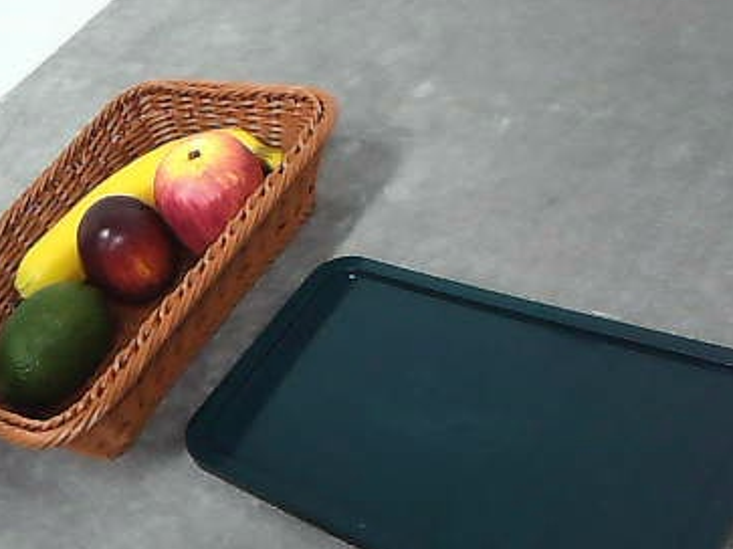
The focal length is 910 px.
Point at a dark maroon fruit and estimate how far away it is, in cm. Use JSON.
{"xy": [126, 245], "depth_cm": 54.3}
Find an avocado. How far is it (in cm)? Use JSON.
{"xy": [55, 342], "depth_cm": 51.6}
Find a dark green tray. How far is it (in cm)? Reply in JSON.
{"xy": [497, 449], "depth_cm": 43.1}
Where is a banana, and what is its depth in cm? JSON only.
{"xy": [51, 259], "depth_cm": 57.8}
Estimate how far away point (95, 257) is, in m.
0.55
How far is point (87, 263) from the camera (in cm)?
55.7
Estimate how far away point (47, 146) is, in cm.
78.4
